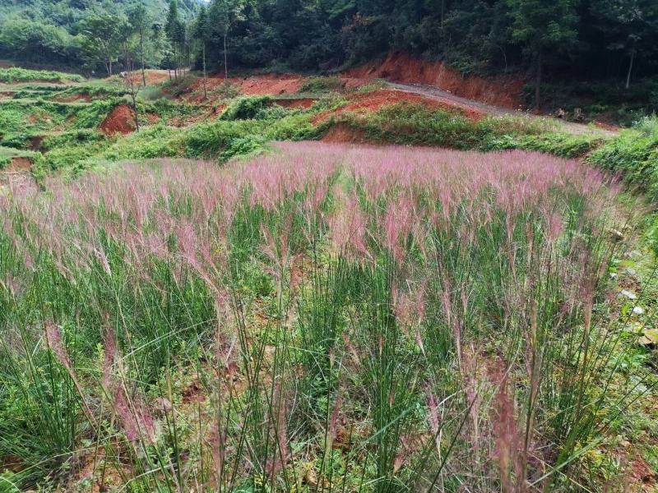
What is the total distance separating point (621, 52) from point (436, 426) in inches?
971

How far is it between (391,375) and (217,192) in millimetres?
2725

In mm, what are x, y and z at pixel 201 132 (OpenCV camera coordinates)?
(-5494, -4893, 16844)

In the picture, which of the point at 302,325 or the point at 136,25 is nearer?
the point at 302,325

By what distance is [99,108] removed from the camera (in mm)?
29625

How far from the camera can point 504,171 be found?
5.45 meters

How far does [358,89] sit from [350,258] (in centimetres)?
2410

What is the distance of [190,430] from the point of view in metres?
1.39

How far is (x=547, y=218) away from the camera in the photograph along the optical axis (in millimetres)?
2113

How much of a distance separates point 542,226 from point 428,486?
206cm

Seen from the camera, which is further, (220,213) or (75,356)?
(220,213)

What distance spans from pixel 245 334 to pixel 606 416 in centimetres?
144

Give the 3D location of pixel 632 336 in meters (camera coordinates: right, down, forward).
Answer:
(1.56, 0.46, 2.02)

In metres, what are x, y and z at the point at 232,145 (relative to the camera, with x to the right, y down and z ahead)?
(-3.70, -3.85, 15.00)

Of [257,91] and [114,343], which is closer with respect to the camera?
[114,343]

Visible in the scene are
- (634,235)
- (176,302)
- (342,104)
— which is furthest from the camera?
(342,104)

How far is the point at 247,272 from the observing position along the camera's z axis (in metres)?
2.84

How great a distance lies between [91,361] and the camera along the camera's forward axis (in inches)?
73.1

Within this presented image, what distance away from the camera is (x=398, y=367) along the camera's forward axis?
161 centimetres

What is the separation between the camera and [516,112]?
61.9ft

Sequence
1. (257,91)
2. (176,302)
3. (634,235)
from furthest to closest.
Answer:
(257,91) → (634,235) → (176,302)

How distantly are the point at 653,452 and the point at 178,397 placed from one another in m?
1.99

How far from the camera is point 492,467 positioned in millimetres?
1063
